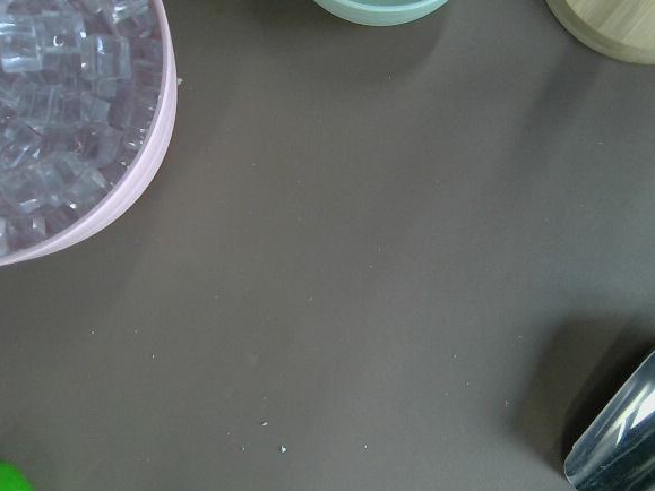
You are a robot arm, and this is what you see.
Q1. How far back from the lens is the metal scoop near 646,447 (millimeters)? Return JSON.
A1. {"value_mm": 316}

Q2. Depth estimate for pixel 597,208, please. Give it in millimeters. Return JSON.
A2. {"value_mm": 343}

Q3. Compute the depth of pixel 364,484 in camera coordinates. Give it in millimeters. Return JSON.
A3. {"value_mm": 328}

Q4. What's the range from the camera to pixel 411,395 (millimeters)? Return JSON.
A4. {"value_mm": 333}

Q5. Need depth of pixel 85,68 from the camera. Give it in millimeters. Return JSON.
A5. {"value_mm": 298}

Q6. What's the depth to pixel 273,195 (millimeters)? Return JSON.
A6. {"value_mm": 347}

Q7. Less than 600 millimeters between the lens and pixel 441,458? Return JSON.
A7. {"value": true}

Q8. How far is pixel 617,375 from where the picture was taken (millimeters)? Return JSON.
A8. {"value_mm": 333}

